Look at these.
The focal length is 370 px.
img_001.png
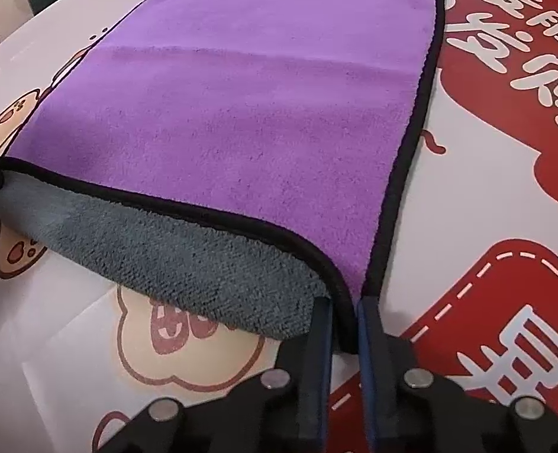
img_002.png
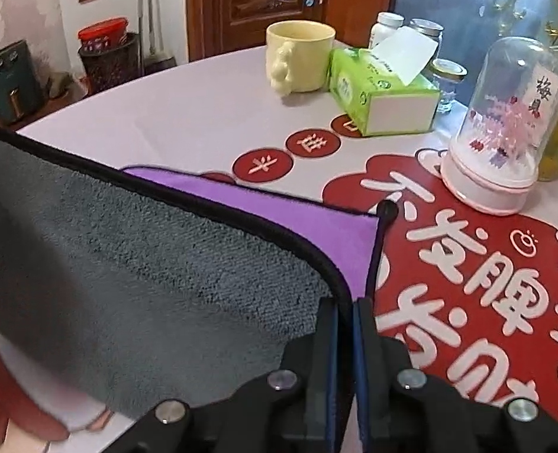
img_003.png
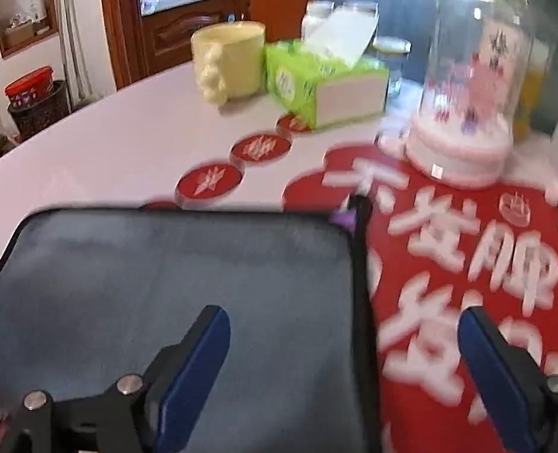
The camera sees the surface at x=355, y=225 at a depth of 0.260 metres.
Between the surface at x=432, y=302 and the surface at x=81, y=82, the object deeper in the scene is the surface at x=81, y=82.
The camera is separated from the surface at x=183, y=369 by 0.085 metres.
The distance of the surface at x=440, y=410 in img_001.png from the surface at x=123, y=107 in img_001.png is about 0.240 metres.
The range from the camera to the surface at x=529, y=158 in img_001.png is 0.157 metres.
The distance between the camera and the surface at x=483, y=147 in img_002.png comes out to 0.319 metres.
